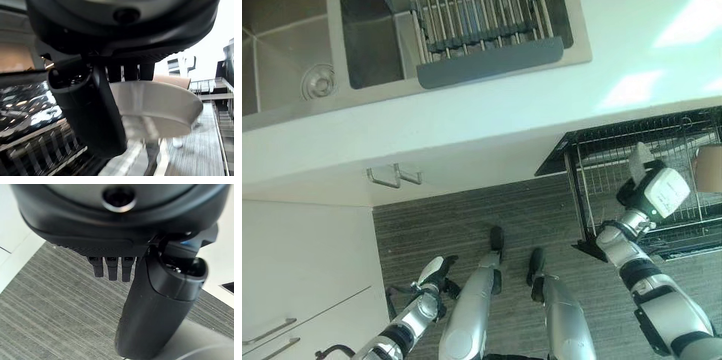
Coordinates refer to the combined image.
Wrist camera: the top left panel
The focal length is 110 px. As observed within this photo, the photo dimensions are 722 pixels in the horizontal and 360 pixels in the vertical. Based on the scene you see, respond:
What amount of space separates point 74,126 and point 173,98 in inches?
3.77

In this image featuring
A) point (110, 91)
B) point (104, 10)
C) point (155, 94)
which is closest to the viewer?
point (104, 10)

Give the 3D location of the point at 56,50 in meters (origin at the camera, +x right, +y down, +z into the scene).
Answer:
(-0.030, -0.020, 0.055)

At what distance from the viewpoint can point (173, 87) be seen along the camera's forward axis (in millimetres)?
106

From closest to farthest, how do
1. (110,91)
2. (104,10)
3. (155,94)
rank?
(104,10)
(110,91)
(155,94)

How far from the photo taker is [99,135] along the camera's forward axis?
7.4 centimetres

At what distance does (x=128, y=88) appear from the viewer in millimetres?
115

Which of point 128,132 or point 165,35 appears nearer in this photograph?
point 165,35

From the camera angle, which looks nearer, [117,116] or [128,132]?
[117,116]

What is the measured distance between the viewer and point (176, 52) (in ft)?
0.194

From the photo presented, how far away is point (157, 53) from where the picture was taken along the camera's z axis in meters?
0.061

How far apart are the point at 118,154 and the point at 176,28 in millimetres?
88

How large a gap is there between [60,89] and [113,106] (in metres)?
0.033

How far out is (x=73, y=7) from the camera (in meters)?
0.042

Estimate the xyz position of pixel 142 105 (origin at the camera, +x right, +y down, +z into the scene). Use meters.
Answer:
(0.026, 0.014, 0.109)

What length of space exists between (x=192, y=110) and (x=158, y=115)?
0.050m

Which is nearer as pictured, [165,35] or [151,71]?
[165,35]

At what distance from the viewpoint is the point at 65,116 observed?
2.60 inches

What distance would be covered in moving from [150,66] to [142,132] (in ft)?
0.253

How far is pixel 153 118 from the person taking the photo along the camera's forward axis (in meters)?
0.110

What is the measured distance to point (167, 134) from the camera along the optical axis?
0.138 meters

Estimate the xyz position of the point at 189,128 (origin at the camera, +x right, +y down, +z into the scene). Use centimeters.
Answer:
(8.8, 4.5, 13.3)

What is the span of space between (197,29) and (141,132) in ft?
0.373
